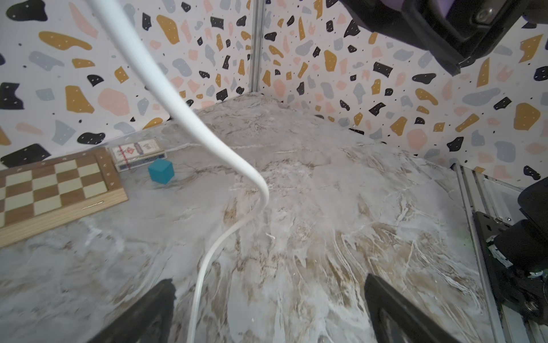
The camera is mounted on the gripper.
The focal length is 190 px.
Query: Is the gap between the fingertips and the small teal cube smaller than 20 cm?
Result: no
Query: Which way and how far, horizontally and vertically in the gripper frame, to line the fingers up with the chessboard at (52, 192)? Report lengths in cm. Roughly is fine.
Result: It's 31 cm to the left and 5 cm down.
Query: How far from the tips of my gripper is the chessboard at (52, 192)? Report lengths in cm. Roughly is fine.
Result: Distance is 36 cm.
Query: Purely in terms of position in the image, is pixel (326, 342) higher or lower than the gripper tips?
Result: Pixel (326, 342) is lower in the image.
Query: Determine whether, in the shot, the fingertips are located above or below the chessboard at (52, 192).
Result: In the shot, the fingertips are below the chessboard at (52, 192).
